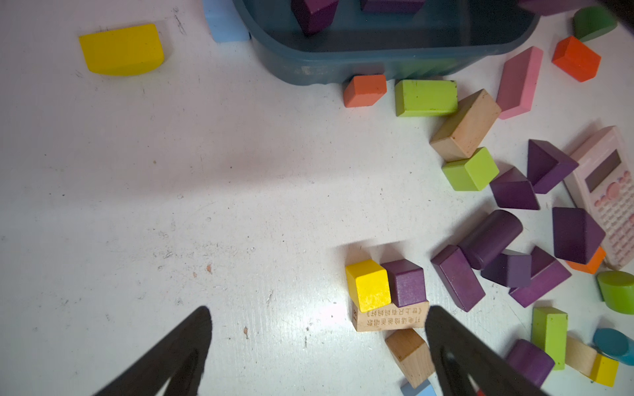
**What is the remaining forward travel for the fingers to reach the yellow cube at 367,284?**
Around 7.4 centimeters.

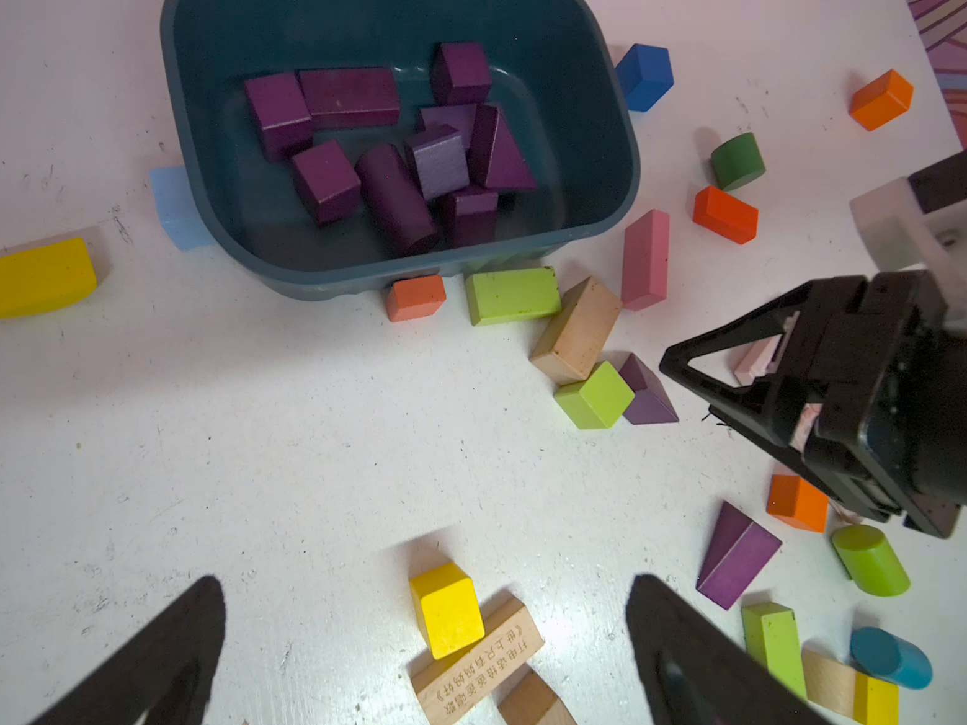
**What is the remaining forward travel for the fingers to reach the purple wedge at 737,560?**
Around 13.1 centimeters.

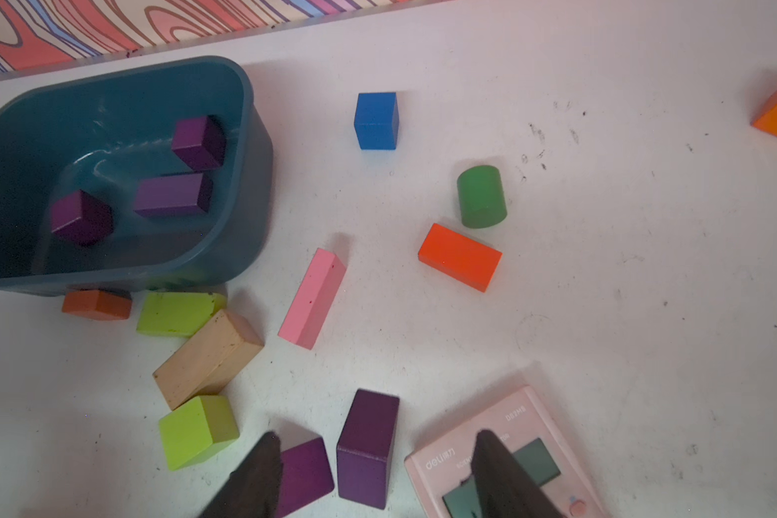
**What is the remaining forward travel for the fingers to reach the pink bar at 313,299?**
Around 12.3 centimeters.

